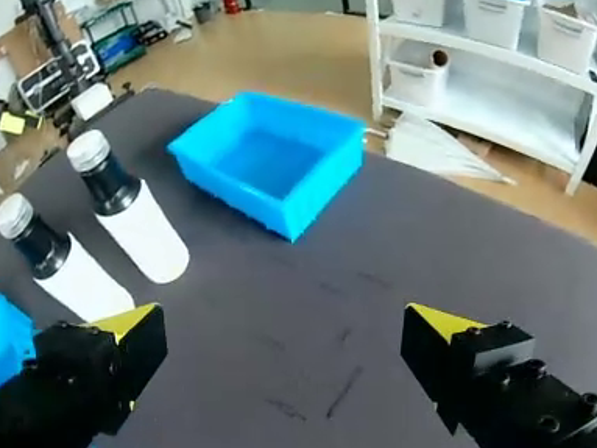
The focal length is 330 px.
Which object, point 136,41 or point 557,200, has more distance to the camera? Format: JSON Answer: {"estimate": "point 136,41"}
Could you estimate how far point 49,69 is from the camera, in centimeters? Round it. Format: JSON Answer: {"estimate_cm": 243}
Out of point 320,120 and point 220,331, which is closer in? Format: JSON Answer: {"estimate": "point 220,331"}
